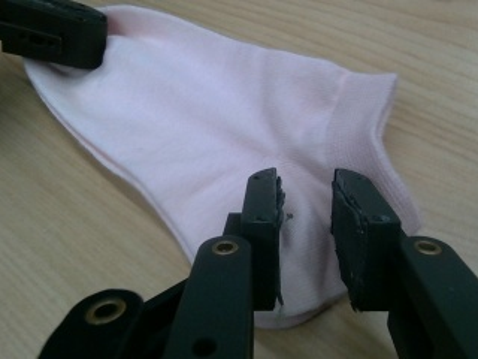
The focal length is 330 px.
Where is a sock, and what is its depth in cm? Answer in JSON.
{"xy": [211, 112], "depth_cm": 13.1}
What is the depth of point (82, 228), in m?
0.128
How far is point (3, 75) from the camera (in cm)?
18.2
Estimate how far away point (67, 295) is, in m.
0.116
